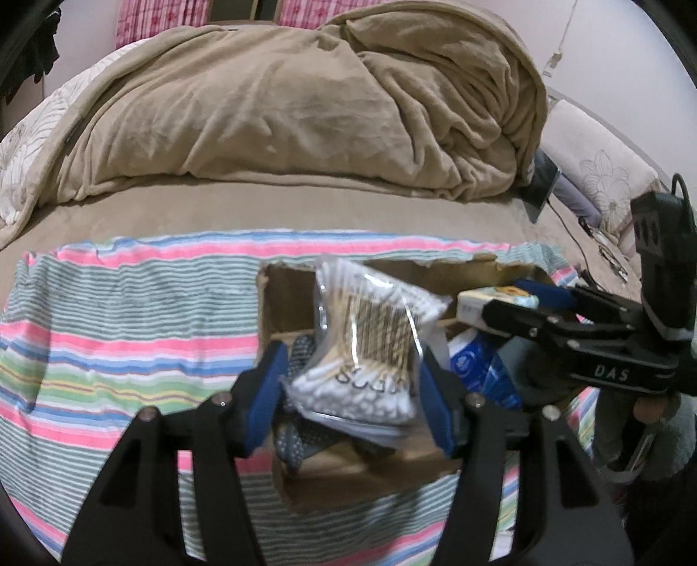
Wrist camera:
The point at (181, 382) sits 14.4 centimetres from the camera.
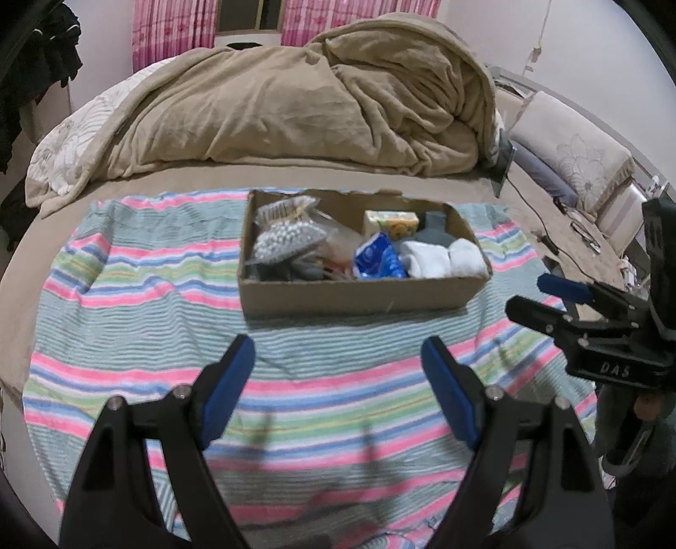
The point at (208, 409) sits 6.8 centimetres from the camera.
